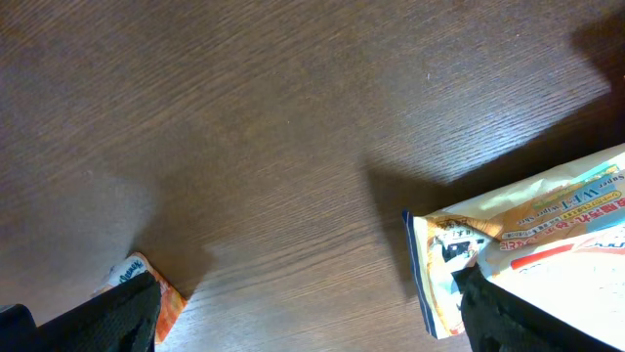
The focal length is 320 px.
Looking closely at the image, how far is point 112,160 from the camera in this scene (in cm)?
27.6

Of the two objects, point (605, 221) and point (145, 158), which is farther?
point (145, 158)

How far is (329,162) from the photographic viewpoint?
25.8 centimetres

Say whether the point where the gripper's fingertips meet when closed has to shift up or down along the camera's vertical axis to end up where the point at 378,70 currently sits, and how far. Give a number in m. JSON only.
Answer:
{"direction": "up", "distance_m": 0.111}

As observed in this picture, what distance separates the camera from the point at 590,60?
214mm

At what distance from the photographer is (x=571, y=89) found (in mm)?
222

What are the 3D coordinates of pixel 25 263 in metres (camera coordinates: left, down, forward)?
(0.298, 0.092, 0.330)

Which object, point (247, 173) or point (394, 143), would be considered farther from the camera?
point (247, 173)

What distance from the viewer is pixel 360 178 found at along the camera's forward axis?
26.1 cm

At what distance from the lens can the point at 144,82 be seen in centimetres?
24.9

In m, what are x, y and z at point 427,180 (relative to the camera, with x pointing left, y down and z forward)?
(-0.095, 0.004, 0.256)

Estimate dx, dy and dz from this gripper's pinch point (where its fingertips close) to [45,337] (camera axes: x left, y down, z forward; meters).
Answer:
(0.049, -0.005, -0.037)

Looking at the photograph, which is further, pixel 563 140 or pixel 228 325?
pixel 228 325

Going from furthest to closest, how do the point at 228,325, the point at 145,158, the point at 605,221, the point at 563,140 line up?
1. the point at 228,325
2. the point at 145,158
3. the point at 563,140
4. the point at 605,221

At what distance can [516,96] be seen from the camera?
0.227 metres

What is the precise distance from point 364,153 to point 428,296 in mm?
121

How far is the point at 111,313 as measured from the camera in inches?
2.85

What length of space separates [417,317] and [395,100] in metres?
0.211

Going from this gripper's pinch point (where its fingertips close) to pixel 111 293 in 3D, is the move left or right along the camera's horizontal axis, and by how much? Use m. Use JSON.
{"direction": "left", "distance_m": 0.048}

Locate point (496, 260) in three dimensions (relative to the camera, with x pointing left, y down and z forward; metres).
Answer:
(-0.129, 0.059, 0.218)

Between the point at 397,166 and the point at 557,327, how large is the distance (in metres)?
0.195

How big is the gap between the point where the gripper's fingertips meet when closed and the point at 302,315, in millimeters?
249

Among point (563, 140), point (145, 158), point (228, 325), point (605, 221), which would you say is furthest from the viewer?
point (228, 325)

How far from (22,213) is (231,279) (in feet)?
0.701

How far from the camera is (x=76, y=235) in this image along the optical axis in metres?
0.310

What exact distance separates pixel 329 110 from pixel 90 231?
26.0cm

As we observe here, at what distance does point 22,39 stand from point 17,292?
27.5cm
